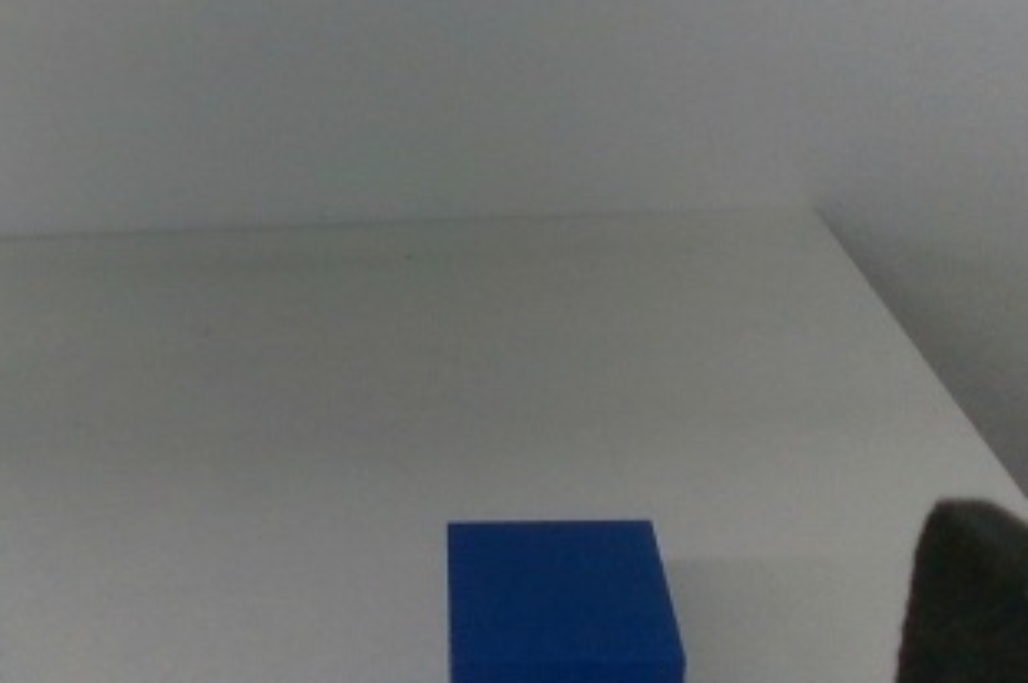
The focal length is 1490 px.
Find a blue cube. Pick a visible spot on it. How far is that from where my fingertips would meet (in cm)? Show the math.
Where the fingertips would meet: at (438, 627), depth ≈ 11.9 cm
Blue cube: at (562, 624), depth ≈ 32.5 cm
Ahead = object depth - fingertip depth = 32.5 - 11.9 = 20.6 cm
Right of the fingertips ≈ 3.9 cm
Down from the fingertips ≈ 5.5 cm
Total distance = √(ahead² + right² + down²) = √(20.6² + 3.9² + 5.5²) = 21.7 cm
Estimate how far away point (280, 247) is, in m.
0.647
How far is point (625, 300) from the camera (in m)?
0.591
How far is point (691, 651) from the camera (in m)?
0.398
